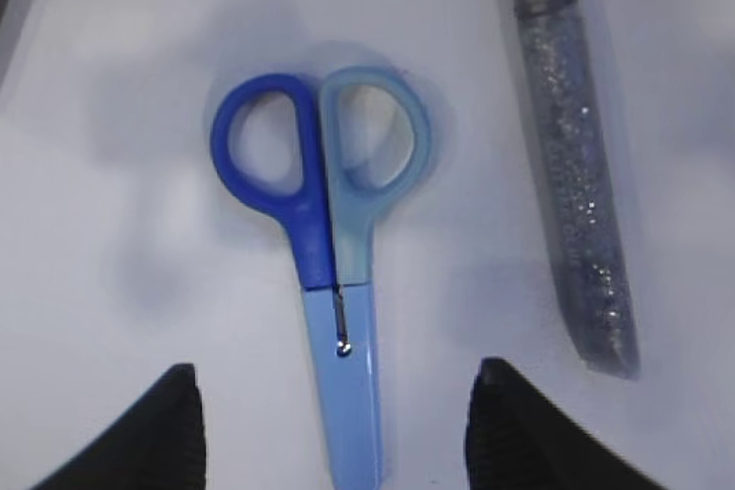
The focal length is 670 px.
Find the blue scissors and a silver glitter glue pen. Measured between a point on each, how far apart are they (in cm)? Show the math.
Blue scissors: at (330, 265), depth ≈ 17.3 cm
Silver glitter glue pen: at (573, 155), depth ≈ 16.1 cm
Gap in the image plane ≈ 6.4 cm
Depth gap = 17.3 − 16.1 = 1.2 cm
Distance = √(gap in the image plane² + depth gap²) = √(6.4² + 1.2²) = 6.5 cm
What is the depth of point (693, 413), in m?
0.20
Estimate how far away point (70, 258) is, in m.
0.18
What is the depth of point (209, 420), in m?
0.19
